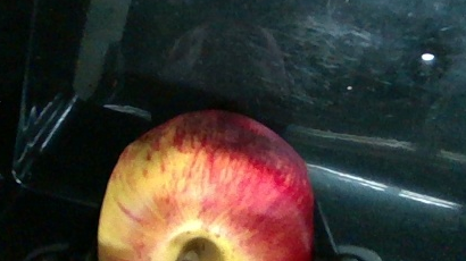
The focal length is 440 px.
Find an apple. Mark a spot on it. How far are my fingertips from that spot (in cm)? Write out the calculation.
Where the fingertips would meet: at (210, 235), depth ≈ 16.4 cm
Apple: at (206, 230), depth ≈ 11.6 cm
Ahead = object depth − fingertip depth = 11.6 − 16.4 = -4.8 cm
Right of the fingertips ≈ 0.2 cm
Down from the fingertips ≈ -1.9 cm
Straight-line distance = √(ahead² + right² + down²) = √((-4.8)² + 0.2² + (-1.9)²) = 5.2 cm
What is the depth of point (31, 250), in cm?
17.5
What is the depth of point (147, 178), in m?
0.119
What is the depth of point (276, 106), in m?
0.179
